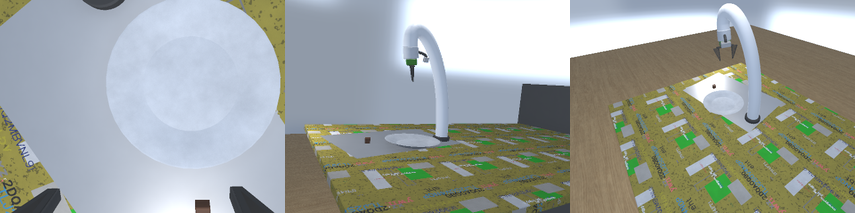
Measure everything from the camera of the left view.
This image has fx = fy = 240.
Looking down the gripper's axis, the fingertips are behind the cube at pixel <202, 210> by 23.8 centimetres.
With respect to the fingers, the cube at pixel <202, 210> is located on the right.
